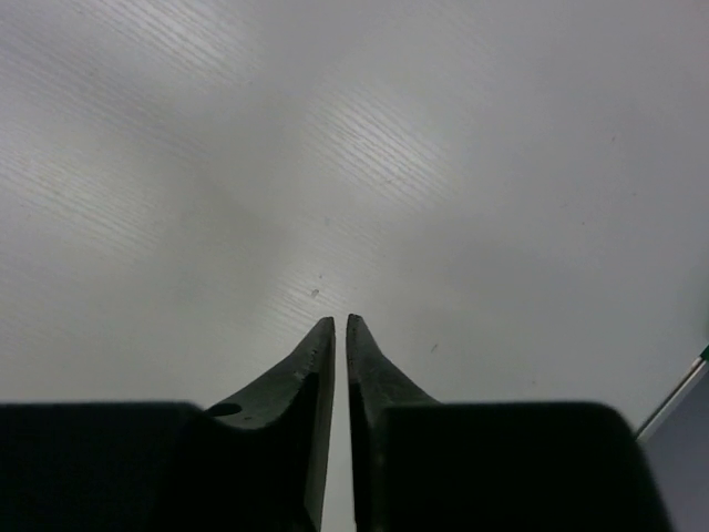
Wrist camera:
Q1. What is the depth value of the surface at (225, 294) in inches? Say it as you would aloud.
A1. ten inches

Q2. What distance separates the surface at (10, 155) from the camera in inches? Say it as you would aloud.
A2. nine inches

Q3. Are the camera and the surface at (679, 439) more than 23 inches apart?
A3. no

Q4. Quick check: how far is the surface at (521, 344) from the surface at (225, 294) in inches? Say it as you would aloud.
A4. eight inches

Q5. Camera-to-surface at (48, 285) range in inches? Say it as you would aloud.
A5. ten inches

